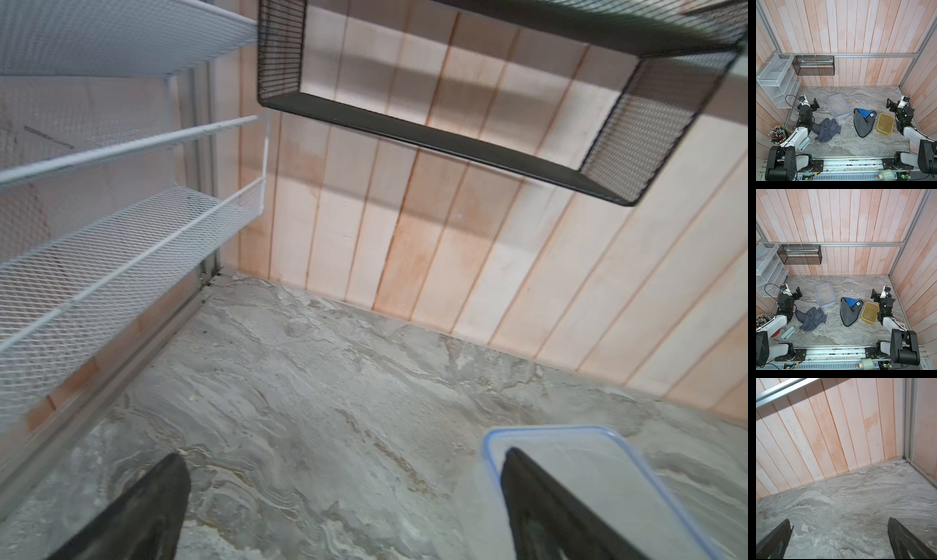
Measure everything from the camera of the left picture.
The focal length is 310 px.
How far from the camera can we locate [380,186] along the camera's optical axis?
1.388 ft

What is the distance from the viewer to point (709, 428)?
47.9 cm

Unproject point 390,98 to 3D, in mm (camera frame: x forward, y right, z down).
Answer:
(373, 17, -197)

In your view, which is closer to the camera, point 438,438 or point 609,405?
point 438,438

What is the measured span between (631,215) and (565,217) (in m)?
0.08

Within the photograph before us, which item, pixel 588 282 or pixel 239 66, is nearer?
pixel 239 66

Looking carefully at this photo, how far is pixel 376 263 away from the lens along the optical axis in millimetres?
477

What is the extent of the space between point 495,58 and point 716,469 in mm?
530

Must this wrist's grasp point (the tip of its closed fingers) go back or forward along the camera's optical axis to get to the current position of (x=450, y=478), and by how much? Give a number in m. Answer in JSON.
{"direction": "forward", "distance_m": 0.224}

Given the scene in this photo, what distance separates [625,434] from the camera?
42.5 centimetres

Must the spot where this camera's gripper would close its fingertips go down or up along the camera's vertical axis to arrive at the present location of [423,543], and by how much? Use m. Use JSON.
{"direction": "down", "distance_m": 0.157}

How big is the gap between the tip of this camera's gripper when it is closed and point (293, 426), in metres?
0.25

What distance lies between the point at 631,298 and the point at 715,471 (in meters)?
0.21

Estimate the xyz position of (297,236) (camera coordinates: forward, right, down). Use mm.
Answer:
(457, -115, -61)

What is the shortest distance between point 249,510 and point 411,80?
0.43 m

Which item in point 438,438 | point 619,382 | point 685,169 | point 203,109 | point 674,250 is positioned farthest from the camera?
point 619,382

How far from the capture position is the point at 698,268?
0.45 m

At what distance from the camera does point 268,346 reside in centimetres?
38.8

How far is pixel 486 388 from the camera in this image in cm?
42.7

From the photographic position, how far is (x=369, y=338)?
1.464 ft

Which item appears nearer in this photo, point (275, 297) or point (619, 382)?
point (275, 297)

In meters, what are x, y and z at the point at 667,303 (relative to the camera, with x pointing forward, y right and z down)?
(0.476, 0.405, 0.031)

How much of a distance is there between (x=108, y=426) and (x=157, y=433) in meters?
0.04

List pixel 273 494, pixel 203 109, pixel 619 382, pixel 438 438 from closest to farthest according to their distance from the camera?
pixel 273 494, pixel 438 438, pixel 203 109, pixel 619 382

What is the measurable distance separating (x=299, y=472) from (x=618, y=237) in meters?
0.47

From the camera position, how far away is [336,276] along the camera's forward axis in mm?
487

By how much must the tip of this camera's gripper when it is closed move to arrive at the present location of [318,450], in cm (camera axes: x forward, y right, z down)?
(20.9, -4.7, 10.6)
